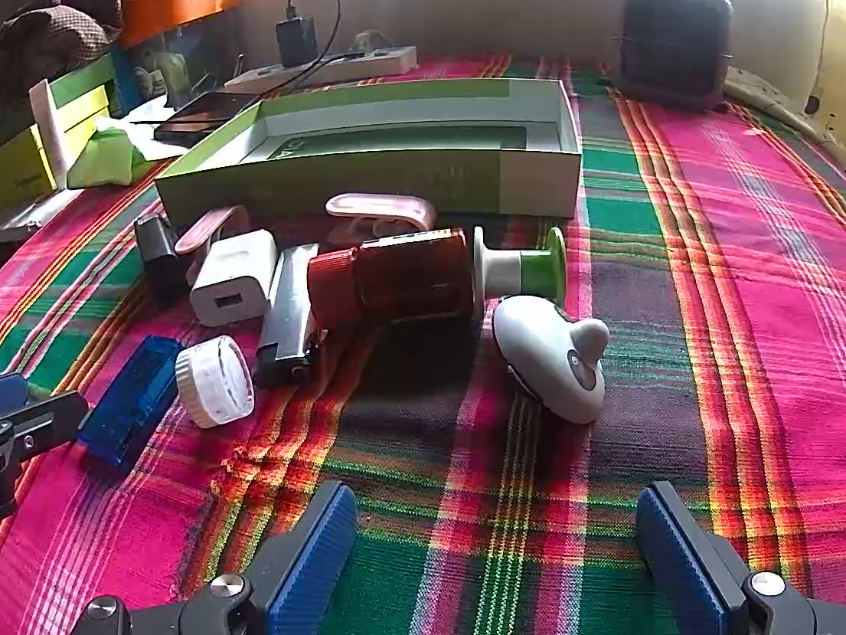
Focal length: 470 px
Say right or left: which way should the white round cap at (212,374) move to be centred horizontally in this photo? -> right
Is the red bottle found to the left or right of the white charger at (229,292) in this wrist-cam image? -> right
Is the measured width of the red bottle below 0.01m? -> no
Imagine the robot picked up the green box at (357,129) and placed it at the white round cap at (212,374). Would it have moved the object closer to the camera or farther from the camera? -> closer
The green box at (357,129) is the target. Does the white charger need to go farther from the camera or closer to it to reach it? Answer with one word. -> farther
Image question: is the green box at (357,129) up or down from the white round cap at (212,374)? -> up
